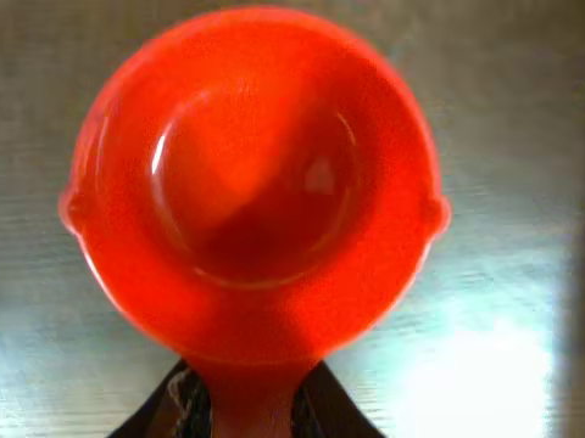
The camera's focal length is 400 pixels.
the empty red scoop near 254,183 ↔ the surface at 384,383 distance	6.5 cm
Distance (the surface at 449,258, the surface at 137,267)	7.4 cm
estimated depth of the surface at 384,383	10.6 cm
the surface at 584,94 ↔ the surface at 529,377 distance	7.4 cm
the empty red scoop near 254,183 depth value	8.3 cm
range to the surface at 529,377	11.2 cm
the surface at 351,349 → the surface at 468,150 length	5.7 cm
